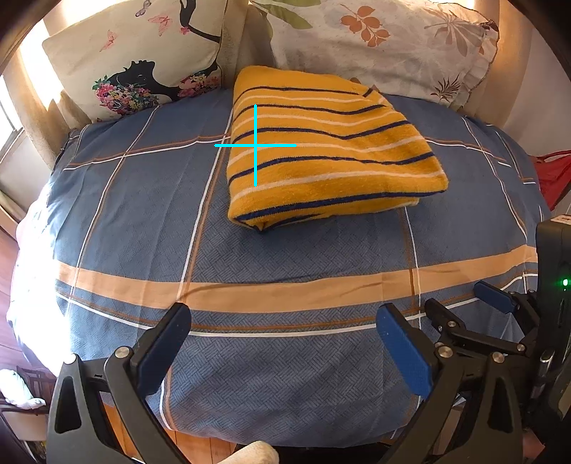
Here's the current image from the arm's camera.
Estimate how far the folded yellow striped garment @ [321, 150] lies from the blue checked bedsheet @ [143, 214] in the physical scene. 0.210 m
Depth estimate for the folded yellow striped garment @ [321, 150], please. 0.186 m
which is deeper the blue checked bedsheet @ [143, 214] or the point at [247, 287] the blue checked bedsheet @ [143, 214]
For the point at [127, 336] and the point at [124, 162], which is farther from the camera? the point at [124, 162]
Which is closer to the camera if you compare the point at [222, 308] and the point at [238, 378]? the point at [238, 378]
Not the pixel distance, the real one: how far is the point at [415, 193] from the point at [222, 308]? 0.200 m
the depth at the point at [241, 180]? 0.181 m
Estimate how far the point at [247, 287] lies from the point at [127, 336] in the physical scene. 0.135 m
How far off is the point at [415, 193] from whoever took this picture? 0.175 m
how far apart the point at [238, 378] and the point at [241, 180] 0.162 m
